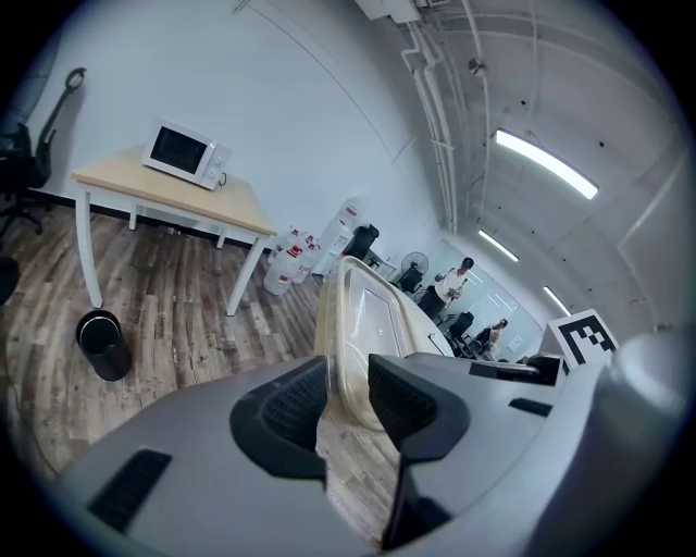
(1) From the viewpoint of this shot, is pixel (261,234) under 0.55 m away? (yes/no)
Solution: No
(2) Using depth, how far is pixel (363,144) from pixel (261,234)? (in m)
Solution: 2.15 m
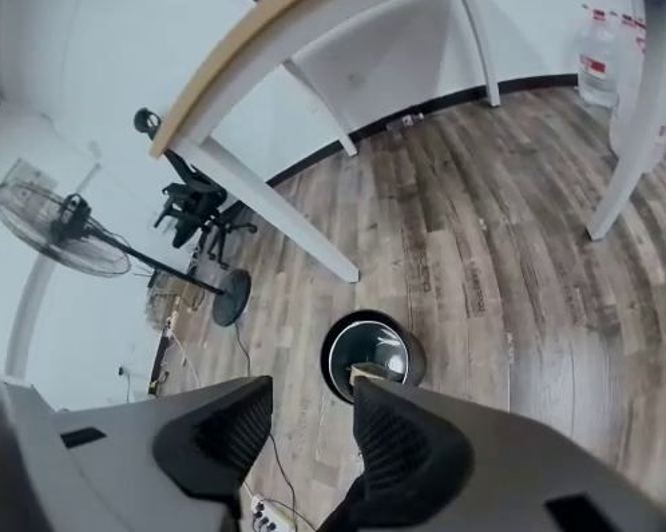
(3) From the viewpoint of this shot, is pixel (139,350) under 0.8 m away? (yes/no)
Solution: No
(4) Using depth, how far is pixel (133,293) from pixel (304,294)? (in m)
Solution: 2.17 m
